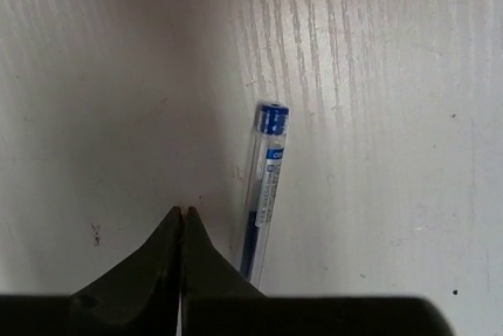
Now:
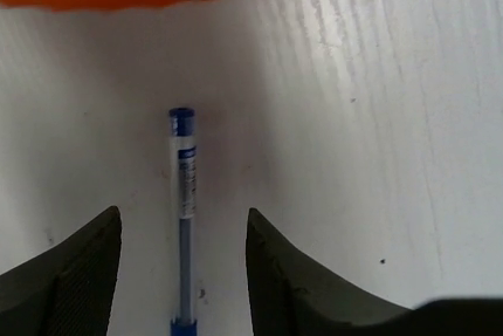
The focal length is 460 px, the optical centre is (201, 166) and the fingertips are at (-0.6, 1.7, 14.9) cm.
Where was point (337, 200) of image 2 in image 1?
[419, 221]
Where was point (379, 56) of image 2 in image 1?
[488, 72]
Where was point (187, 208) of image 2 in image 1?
[264, 216]
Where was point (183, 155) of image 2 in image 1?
[271, 155]
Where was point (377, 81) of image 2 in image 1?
[482, 97]
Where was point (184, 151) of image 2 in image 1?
[273, 151]
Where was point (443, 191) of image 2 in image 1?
out of view
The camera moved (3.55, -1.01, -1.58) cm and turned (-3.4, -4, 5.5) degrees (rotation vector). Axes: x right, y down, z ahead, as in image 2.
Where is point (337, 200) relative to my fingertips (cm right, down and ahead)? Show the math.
In image 1: (419, 221)
Lens distortion: small
Without the rotation = (419, 221) rotated by (3.4, 4, -5.5) degrees = (462, 172)
Parallax in x = 462 − 337 = 125 px
Pixels from centre = 462 − 201 = 261 px
Depth = (focal length × move right − pixels from centre × move ahead) / parallax = (460 × 3.55 − 261 × (-1.58)) / 125 = (1633 − (-412.38)) / 125 = 2045.38 / 125 = 16.4 cm
Right of the camera = (x − centre x) × depth / focal length = (337 − 201) × 16.4 / 460 = 4.8 cm
Down from the camera = (y − centre y) × depth / focal length = (200 − 166) × 16.4 / 460 = 1.2 cm
Offset = (right, down, depth) − fingertips = (4.8, 1.2, 16.4) − (-0.6, 1.7, 14.9) = (5.4, -0.5, 1.5) cm
Between the fingers? no
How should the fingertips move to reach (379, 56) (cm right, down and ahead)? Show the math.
In image 1: (488, 72)
Lens distortion: small
Without the rotation = (488, 72) rotated by (3.4, 4, -5.5) degrees = (527, 7)
Parallax in x = 527 − 379 = 148 px
Pixels from centre = 527 − 201 = 326 px
Depth = (focal length × move right − pixels from centre × move ahead) / parallax = (460 × 3.55 − 326 × (-1.58)) / 148 = (1633 − (-515.08)) / 148 = 2148.08 / 148 = 14.5 cm
Right of the camera = (x − centre x) × depth / focal length = (379 − 201) × 14.5 / 460 = 5.6 cm
Down from the camera = (y − centre y) × depth / focal length = (56 − 166) × 14.5 / 460 = -3.5 cm
Offset = (right, down, depth) − fingertips = (5.6, -3.5, 14.5) − (-0.6, 1.7, 14.9) = (6.2, -5.2, -0.4) cm
Between the fingers? no
